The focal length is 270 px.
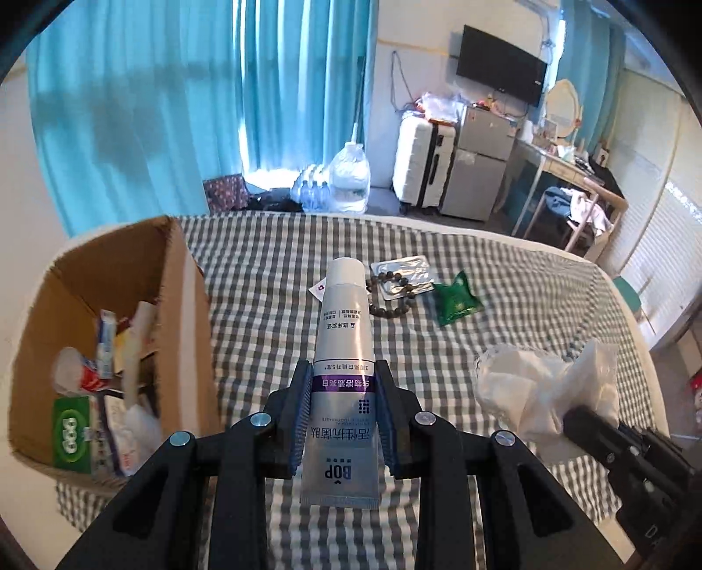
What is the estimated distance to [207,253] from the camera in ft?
1.336

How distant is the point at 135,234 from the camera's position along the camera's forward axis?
245mm

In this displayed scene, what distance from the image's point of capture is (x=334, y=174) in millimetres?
1425

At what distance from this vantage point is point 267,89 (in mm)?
1437

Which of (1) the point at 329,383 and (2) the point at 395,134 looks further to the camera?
(2) the point at 395,134

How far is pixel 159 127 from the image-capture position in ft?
2.504

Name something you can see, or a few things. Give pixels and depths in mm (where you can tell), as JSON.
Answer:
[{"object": "clear blister pack", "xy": [406, 274]}, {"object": "green packet", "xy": [456, 300], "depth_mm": 361}, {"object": "white toothpaste tube", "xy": [345, 364], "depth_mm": 110}, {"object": "open cardboard box", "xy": [82, 298]}, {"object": "bead bracelet", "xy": [388, 298]}, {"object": "checked cloth", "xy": [272, 315], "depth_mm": 352}]

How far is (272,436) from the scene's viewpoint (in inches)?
2.90

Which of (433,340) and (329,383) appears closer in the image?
(329,383)

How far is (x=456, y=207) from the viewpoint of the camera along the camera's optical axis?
5.416ft

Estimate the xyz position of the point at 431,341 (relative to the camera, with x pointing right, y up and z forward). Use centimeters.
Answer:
(11.8, -5.4, 33.2)

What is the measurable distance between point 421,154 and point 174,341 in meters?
1.622

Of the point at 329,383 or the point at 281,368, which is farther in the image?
the point at 281,368

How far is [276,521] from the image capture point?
0.187 meters

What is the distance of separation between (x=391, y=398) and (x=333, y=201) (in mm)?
1556

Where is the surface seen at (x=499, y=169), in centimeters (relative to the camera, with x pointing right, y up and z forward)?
(104.3, 85.3, 139.1)

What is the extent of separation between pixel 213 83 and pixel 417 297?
1698mm

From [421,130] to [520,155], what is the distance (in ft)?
2.931
